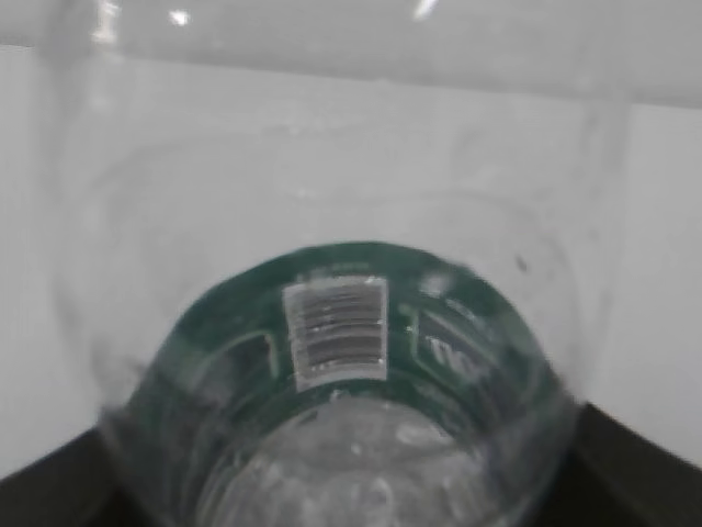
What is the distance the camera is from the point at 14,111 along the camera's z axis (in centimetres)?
32.5

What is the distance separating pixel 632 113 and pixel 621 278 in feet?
0.52

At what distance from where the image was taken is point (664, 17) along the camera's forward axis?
0.32 metres

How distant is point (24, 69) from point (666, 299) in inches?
16.29

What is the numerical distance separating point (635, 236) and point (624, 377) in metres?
0.08

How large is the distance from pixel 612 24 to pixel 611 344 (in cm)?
23.4

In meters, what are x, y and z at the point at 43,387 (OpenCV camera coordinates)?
(-0.096, 0.044, 0.168)

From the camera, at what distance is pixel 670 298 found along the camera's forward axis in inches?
7.62

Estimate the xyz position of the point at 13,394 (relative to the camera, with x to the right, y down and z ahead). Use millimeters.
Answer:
(-103, 46, 165)

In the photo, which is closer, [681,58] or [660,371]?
[660,371]

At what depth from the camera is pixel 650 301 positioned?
0.632 ft

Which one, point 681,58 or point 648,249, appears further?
point 681,58

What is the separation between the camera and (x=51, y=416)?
159 millimetres

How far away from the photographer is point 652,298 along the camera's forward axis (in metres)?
0.19

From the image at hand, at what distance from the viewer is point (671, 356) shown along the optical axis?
6.80 inches

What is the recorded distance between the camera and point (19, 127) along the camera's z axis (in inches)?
12.14

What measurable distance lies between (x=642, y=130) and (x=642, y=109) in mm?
29

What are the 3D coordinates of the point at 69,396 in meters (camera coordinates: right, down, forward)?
(-0.086, 0.047, 0.165)

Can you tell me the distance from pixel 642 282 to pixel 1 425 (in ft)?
0.71

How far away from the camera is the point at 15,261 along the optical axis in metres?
0.22

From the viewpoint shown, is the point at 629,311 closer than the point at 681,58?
Yes
